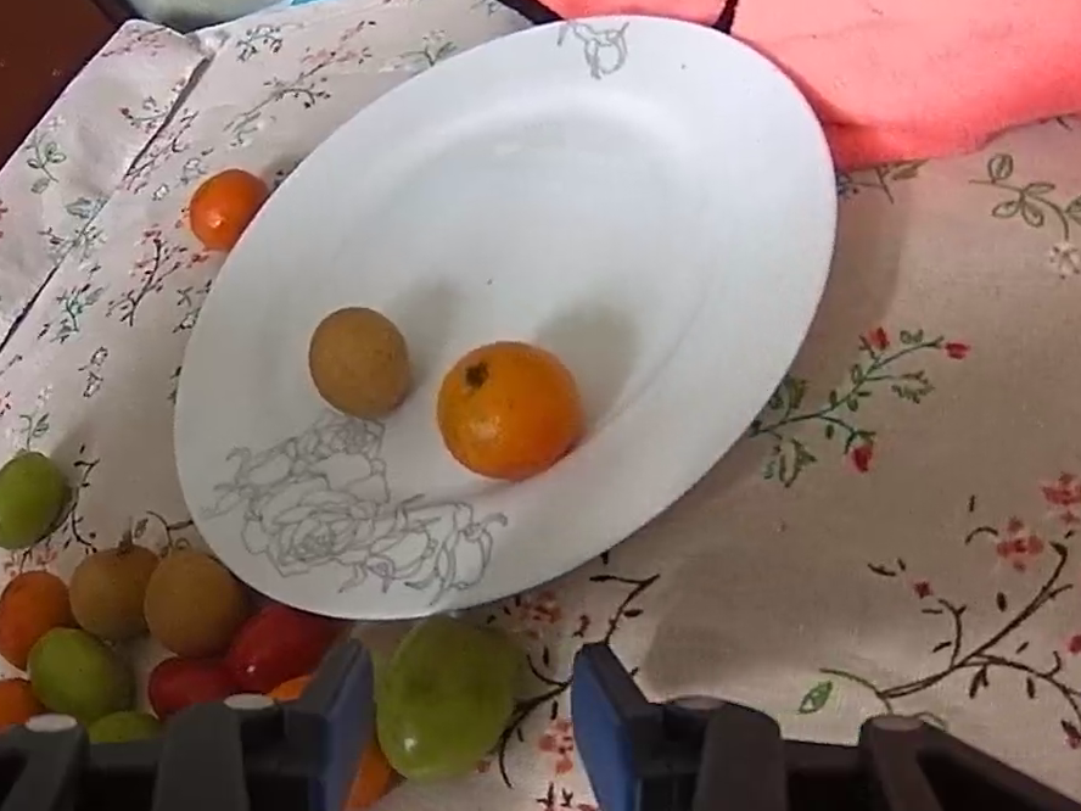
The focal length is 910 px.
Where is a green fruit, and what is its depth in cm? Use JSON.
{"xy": [447, 693], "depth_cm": 17.4}
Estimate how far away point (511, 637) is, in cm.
19.5
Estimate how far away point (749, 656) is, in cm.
17.0
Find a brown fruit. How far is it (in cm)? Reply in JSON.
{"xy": [360, 361], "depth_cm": 23.1}
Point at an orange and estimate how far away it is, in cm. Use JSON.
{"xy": [510, 410], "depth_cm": 19.1}
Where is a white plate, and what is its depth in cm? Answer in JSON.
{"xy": [597, 178], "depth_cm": 24.9}
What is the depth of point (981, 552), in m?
0.159
